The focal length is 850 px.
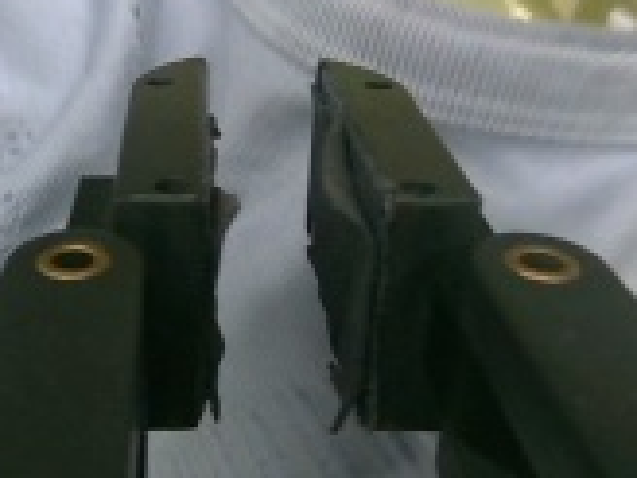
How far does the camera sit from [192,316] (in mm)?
85

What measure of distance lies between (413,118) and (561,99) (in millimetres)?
54

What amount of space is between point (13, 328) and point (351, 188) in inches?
1.75

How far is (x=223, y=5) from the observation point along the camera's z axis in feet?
0.542

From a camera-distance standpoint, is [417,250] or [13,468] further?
[417,250]

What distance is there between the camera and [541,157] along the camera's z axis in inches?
5.96

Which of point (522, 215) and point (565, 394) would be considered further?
point (522, 215)

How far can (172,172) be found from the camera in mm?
86

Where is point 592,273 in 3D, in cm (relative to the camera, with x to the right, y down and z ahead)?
(2.4, 0.3, 7.9)

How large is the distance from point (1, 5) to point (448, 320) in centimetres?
11.7

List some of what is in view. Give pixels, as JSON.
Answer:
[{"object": "pale blue mesh-fabric garment", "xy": [21, 33]}]

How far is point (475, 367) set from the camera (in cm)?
8.3

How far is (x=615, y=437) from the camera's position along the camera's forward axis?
6.2 cm

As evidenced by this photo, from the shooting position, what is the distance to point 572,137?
5.86 inches

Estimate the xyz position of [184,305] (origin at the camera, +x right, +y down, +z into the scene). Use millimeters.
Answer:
(-14, 7, 85)

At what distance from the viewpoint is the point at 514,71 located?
0.146 meters

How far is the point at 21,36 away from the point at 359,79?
0.081 metres

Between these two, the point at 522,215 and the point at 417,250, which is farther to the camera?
the point at 522,215
